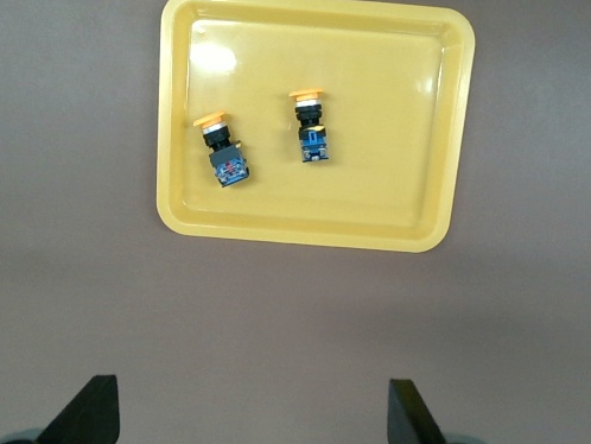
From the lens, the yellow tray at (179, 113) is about 515 millimetres away.
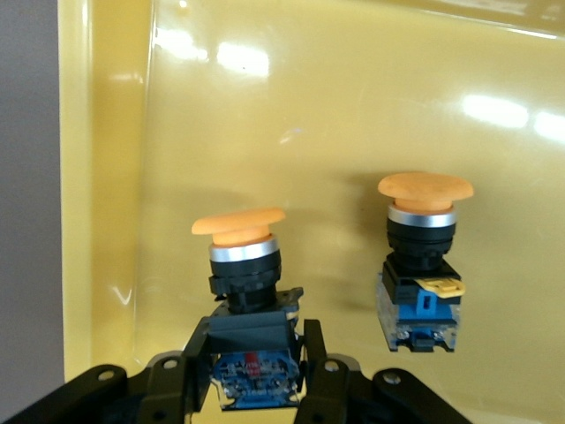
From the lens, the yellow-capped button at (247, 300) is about 131 millimetres away.
